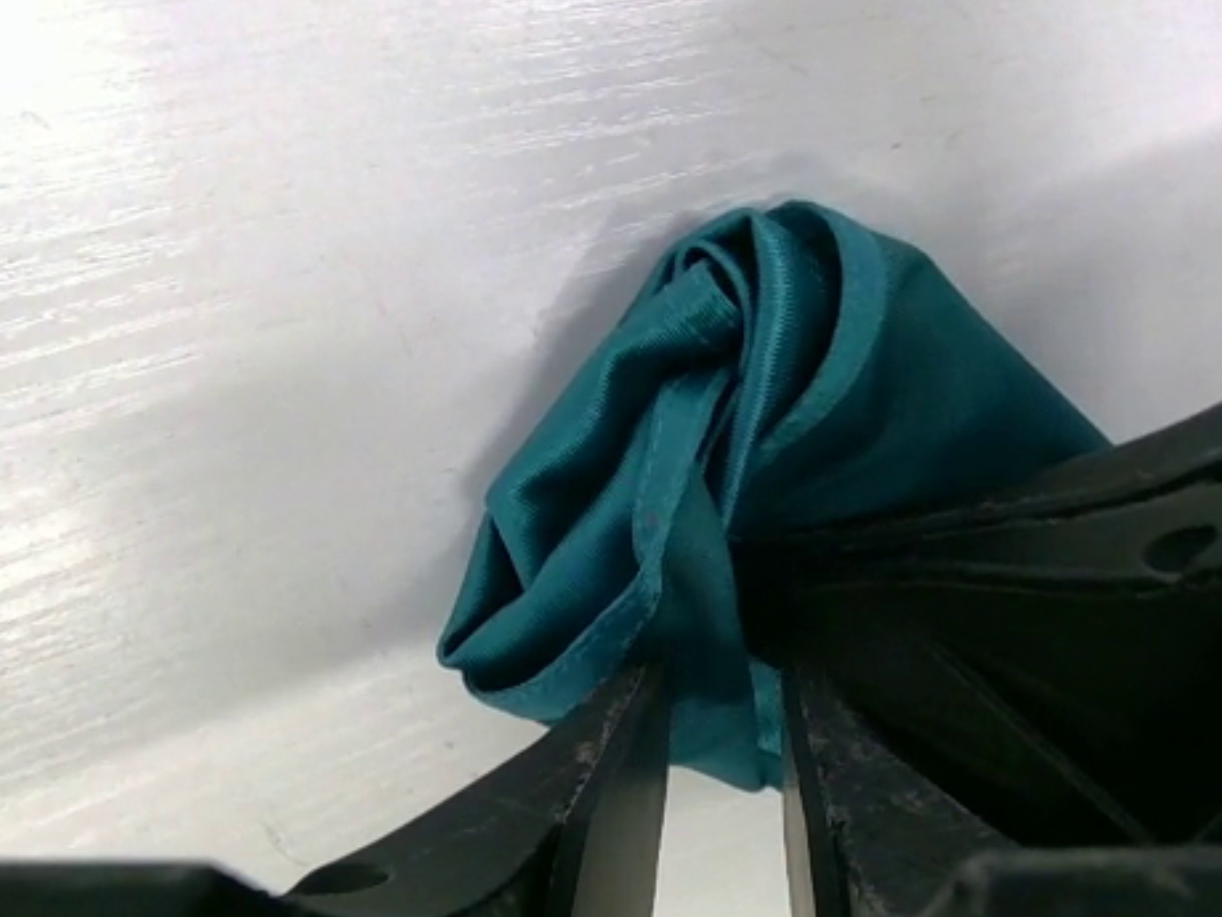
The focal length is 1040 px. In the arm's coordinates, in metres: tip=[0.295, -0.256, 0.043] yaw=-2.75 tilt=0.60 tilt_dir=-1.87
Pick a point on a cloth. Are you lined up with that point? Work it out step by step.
Cloth: at (798, 376)
Where the gripper would land, going straight down: (647, 582)
Offset right in the image ~ 0.016 m
Offset up in the image ~ 0.040 m
Image right, in the arm's axes = (cos(yaw), sin(yaw)) = (cos(-2.75), sin(-2.75)) = (-0.924, -0.382)
Image up, in the arm's axes = (-sin(yaw), cos(yaw)) = (0.382, -0.924)
Move = offset right * image right + offset up * image up = 0.016 * (-0.924, -0.382) + 0.040 * (0.382, -0.924) = (0.000, -0.043) m
New position = tip + move = (0.295, -0.256) + (0.000, -0.043) = (0.295, -0.299) m
Length of the move = sqrt(0.000**2 + (-0.043)**2) = 0.043 m
Lined up (within 0.02 m)? 0.043 >= 0.02, so no
